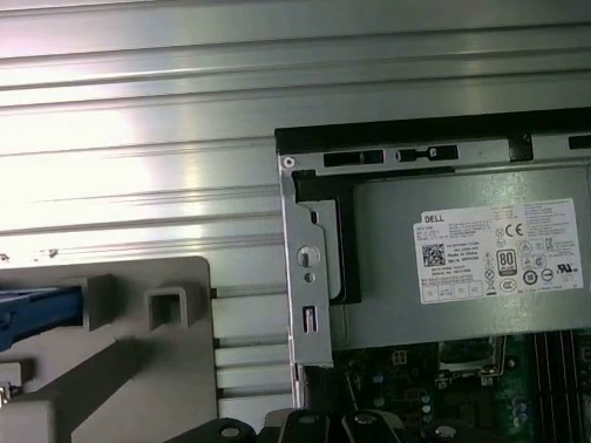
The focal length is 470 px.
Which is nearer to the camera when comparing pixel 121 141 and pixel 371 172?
pixel 371 172

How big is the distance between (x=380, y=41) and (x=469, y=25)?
0.077 metres

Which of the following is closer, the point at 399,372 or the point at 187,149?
the point at 399,372

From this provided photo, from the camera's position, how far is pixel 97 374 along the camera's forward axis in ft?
0.976

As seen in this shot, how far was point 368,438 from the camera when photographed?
0.336ft

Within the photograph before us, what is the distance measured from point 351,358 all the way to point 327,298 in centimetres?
16.9

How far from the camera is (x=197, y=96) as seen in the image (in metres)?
0.376

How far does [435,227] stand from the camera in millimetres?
216

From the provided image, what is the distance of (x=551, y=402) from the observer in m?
0.352

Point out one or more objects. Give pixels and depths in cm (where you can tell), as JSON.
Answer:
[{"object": "grey power supply", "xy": [470, 263], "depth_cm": 21.6}, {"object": "disk", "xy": [1, 322], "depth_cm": 23.6}, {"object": "ribbed metal desk", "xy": [272, 40], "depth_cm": 37.8}, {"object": "grey holder", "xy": [120, 393]}]

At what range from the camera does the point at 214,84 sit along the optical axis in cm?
37.7

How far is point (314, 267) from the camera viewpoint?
0.200m

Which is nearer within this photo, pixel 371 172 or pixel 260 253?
pixel 371 172

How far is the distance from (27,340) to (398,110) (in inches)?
13.64

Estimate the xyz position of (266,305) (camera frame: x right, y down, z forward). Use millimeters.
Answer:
(-23, 67, 372)

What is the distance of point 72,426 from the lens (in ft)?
0.812

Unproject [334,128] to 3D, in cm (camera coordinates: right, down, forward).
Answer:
(1.7, -4.2, 20.6)

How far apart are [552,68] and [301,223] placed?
0.308 meters
